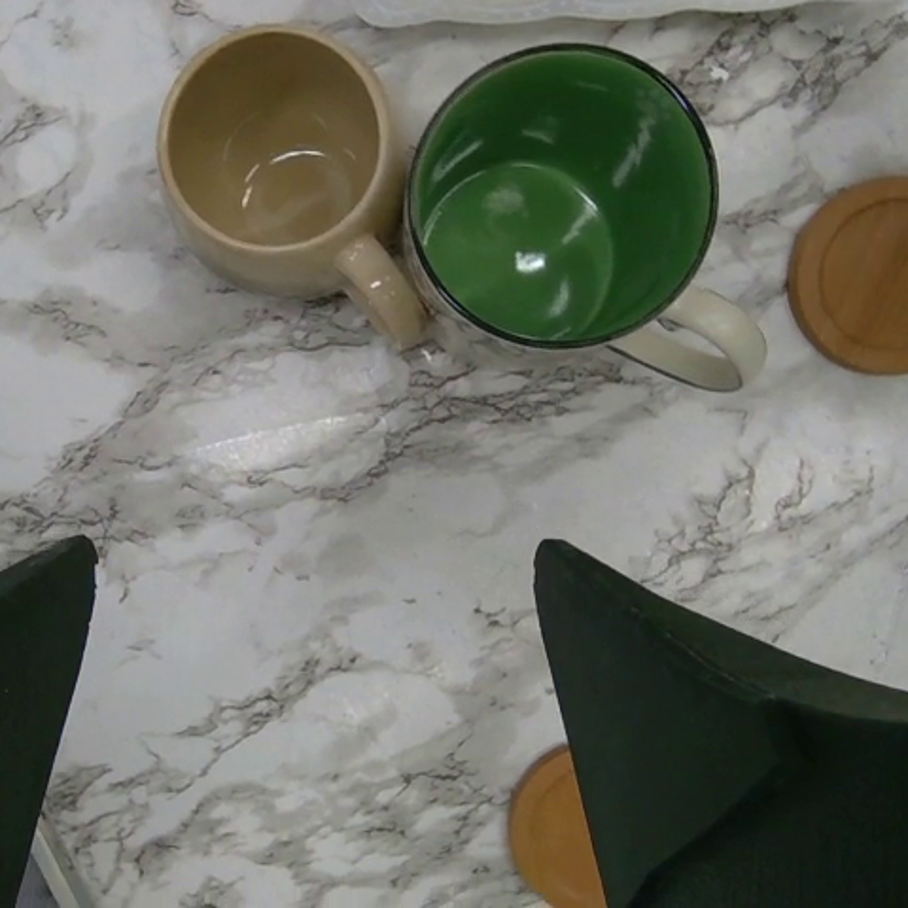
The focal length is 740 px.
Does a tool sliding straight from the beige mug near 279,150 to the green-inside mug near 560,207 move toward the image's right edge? yes
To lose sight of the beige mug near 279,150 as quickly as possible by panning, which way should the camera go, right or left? right
